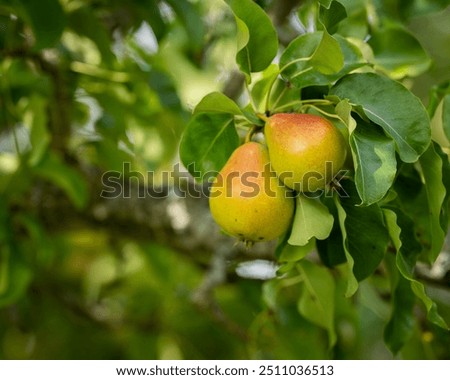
What's the depth to the pear at pixel (251, 197)? Tell me briefly.

85.1 centimetres, roughly.

Between the spot at pixel (428, 272) and the glossy leaf at pixel (434, 199), which is nearer the lens? Tell me briefly.

The glossy leaf at pixel (434, 199) is nearer.

How far apart, point to point, are the glossy leaf at pixel (434, 199) and the pear at pixel (251, 197)? Tell me briefly.

Somewhere around 14.7 centimetres.

How far is the spot at pixel (329, 18) from where the picture was taken? Tell me briefly.

Around 87.4 centimetres.

What is the distance between the camera and the spot at pixel (199, 159)? Tell me briefly.

About 91.8 centimetres.

Estimate depth: the spot at pixel (321, 80). Tell me briefly.

Depth: 88.7 centimetres.

